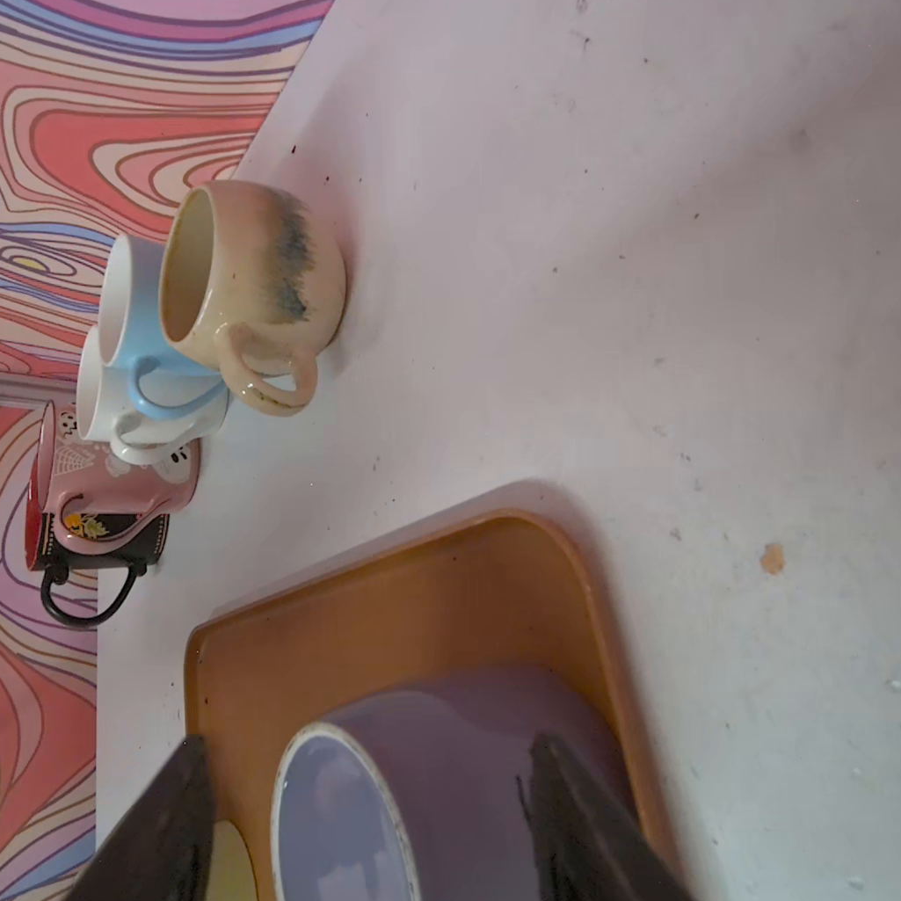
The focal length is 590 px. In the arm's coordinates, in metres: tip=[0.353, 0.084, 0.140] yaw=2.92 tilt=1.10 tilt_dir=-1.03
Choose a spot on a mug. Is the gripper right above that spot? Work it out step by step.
Mug: at (462, 781)
Spot straight below the gripper: (730, 691)
Gap right in the image ≈ -0.041 m
Gap up in the image ≈ -0.022 m
Image right, in the arm's axes = (cos(yaw), sin(yaw)) = (cos(2.92), sin(2.92)) = (-0.976, 0.220)
Image up, in the arm's axes = (-sin(yaw), cos(yaw)) = (-0.220, -0.976)
Move = gap right · image right + gap up · image up = -0.041 · (-0.976, 0.220) + (-0.022) · (-0.220, -0.976) = (0.045, 0.012) m
New position = tip + move = (0.353, 0.084) + (0.045, 0.012) = (0.398, 0.096) m
Length of the move = √(0.045² + 0.012²) = 0.047 m
Lined up (within 0.02 m)? 0.047 ≥ 0.02, so no
